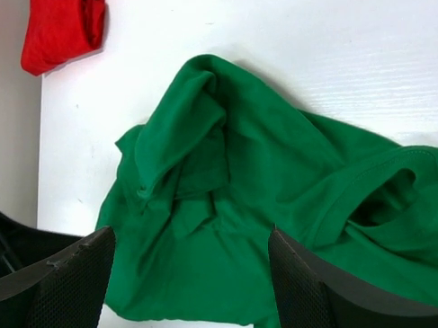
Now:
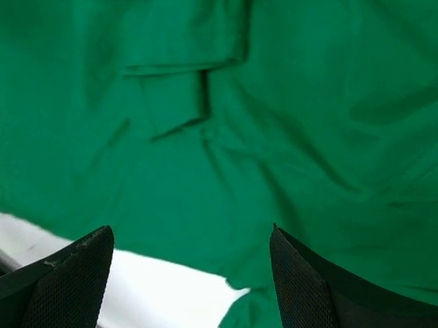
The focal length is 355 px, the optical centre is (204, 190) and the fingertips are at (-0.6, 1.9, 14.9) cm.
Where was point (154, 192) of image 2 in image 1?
[191, 271]
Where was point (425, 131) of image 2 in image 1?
[311, 202]
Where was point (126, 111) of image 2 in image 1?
[170, 223]
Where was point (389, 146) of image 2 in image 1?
[296, 213]
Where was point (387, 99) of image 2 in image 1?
[295, 190]
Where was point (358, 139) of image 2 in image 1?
[284, 213]
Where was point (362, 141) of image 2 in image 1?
[286, 213]
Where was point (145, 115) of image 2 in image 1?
[181, 222]
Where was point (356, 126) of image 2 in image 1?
[281, 206]
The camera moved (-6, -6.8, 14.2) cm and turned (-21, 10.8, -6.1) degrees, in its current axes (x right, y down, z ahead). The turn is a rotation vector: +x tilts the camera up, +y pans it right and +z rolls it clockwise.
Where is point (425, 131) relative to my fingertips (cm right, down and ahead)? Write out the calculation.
In image 1: (311, 202)
Lens distortion: small
Without the rotation = (311, 202) rotated by (21, -10.8, 6.1) degrees = (249, 78)
Disparity in x = 249 − 425 = -176 px
Pixels from centre = 249 − 204 = 45 px
Depth = (focal length × move right − pixels from centre × move ahead) ÷ disparity = (355 × (-6) − 45 × 14.2) ÷ (-176) = (-2130 − 639) ÷ (-176) = -2769 ÷ (-176) = 15.7 cm
Right of the camera ≈ 10.0 cm
Down from the camera ≈ -2.7 cm
From the fingertips = (right, down, depth) − fingertips = (10.0, -2.7, 15.7) − (-0.6, 1.9, 14.9) = (10.6, -4.6, 0.8) cm
Would the fingertips close on that exact spot? no
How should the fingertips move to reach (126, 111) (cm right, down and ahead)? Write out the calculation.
In image 1: (170, 223)
Lens distortion: small
Without the rotation = (170, 223) rotated by (21, -10.8, 6.1) degrees = (101, 81)
Disparity in y = 81 − 111 = -30 px
Pixels from centre = 81 − 190 = -109 px
Depth = (focal length × move down − pixels from centre × move ahead) ÷ disparity = (355 × (-6.8) − (-109) × 14.2) ÷ (-30) = (-2414 − (-1547.8)) ÷ (-30) = -866.2 ÷ (-30) = 28.9 cm
Right of the camera = (x − centre x) × depth ÷ focal length = (126 − 204) × 28.9 ÷ 355 = -6.3 cm
Down from the camera = (y − centre y) × depth ÷ focal length = (111 − 190) × 28.9 ÷ 355 = -6.4 cm
From the fingertips = (right, down, depth) − fingertips = (-6.3, -6.4, 28.9) − (-0.6, 1.9, 14.9) = (-5.7, -8.3, 14.0) cm
Would the fingertips close on that exact spot? no
